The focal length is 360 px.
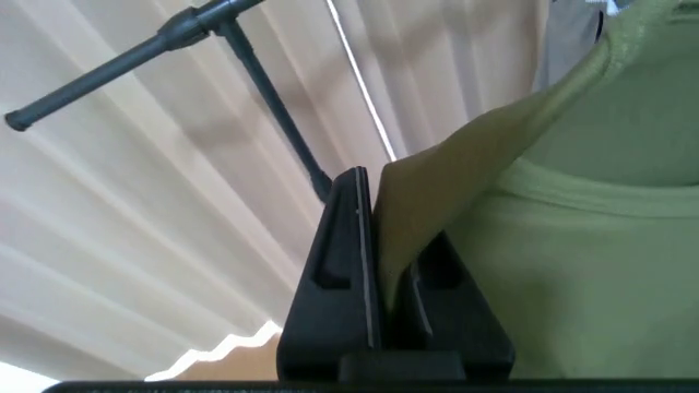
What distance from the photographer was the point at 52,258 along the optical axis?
946 mm

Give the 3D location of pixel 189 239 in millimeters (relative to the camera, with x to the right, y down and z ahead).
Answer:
(-427, 117, 964)

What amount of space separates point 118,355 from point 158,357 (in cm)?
14.2

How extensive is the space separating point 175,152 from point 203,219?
0.708 ft

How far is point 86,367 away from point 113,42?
4.119 ft

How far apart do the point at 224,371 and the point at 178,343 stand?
0.684 ft

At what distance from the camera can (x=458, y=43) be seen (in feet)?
2.328

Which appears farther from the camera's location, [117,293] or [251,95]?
[117,293]

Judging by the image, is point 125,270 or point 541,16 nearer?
point 541,16

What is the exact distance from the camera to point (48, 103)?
0.390 metres

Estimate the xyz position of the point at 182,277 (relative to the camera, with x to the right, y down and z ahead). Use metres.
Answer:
(-0.495, 0.245, 1.071)

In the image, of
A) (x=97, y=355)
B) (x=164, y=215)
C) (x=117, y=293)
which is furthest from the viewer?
(x=97, y=355)

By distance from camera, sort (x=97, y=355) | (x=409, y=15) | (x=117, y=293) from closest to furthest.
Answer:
(x=409, y=15), (x=117, y=293), (x=97, y=355)

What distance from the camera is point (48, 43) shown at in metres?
0.595

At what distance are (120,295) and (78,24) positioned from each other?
0.822 meters

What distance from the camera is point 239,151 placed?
0.794 meters

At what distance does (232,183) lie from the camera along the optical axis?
856mm

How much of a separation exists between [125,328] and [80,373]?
0.844ft

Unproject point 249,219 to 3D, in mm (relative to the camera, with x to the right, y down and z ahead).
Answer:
(-259, 62, 944)

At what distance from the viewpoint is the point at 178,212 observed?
0.893 m

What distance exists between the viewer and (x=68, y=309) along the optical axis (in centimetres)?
110.7

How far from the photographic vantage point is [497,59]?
75.6 cm

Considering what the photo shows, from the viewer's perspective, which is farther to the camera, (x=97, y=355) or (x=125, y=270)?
(x=97, y=355)
